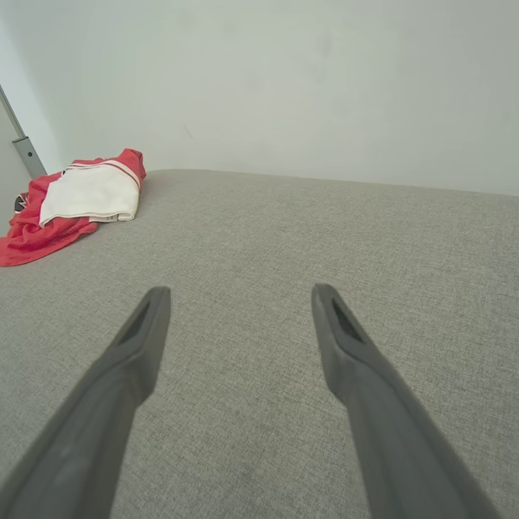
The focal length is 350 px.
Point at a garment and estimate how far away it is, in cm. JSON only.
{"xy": [94, 193], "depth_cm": 43.5}
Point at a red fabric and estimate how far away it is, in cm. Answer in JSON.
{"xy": [30, 242], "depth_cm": 39.3}
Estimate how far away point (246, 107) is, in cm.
63.5
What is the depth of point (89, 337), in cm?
26.4
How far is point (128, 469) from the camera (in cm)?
18.2
